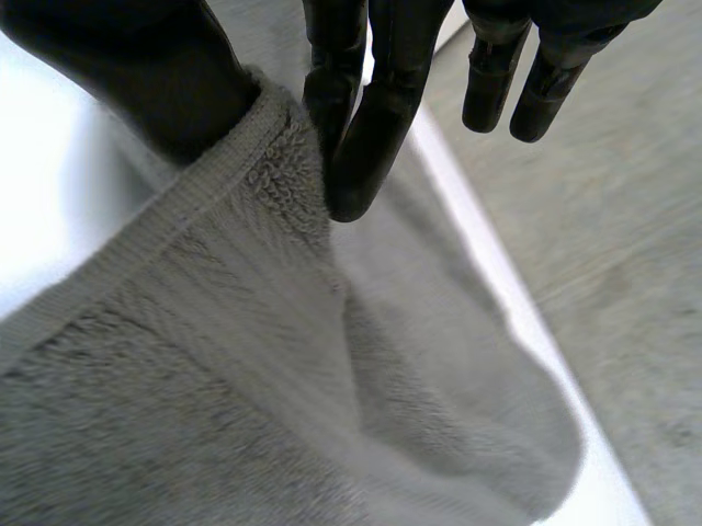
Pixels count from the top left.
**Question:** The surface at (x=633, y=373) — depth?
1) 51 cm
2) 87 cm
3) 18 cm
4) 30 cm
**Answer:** 1)

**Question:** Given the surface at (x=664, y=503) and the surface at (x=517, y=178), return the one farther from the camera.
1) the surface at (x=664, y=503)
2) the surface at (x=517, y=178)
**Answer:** 2)

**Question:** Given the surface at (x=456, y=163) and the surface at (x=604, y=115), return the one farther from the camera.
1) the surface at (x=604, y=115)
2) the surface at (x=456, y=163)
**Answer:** 2)

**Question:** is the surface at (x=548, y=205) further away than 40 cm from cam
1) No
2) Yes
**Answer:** 2)

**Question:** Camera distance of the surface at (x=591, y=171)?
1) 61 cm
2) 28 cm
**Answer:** 1)

